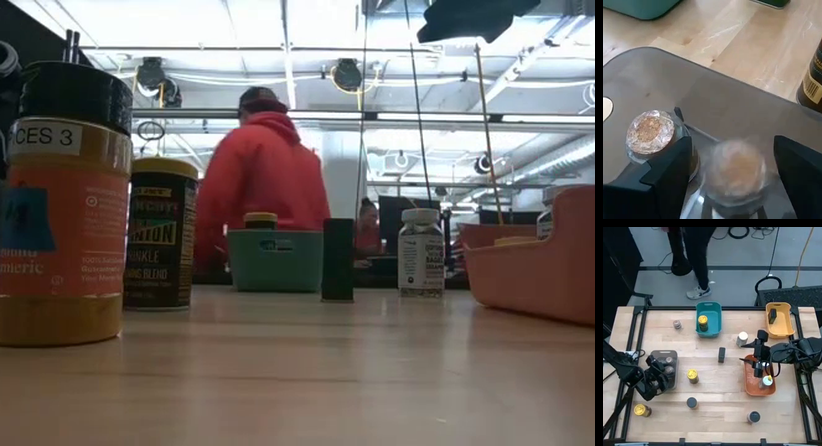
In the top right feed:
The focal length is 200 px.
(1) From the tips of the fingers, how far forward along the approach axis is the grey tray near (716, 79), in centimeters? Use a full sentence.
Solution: Along the tool axis, the grey tray near (716, 79) sits beyond the tool tip by 11.9 cm.
